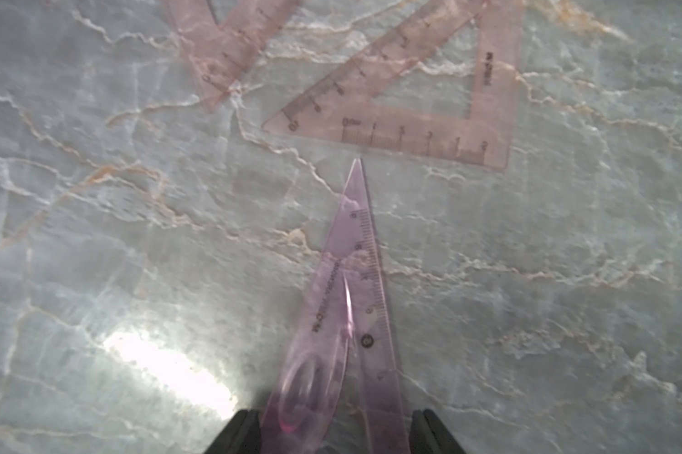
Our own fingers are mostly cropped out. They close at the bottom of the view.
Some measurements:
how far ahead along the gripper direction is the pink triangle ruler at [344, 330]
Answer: Measured along the approach axis, the fingertips are short of the pink triangle ruler at [344, 330] by 1.9 centimeters.
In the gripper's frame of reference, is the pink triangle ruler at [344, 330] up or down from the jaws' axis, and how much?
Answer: The TCP, moving up or down in the gripper's frame to center on the pink triangle ruler at [344, 330], needs to go 2.1 centimeters up.
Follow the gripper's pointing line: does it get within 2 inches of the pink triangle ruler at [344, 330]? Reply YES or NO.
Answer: YES
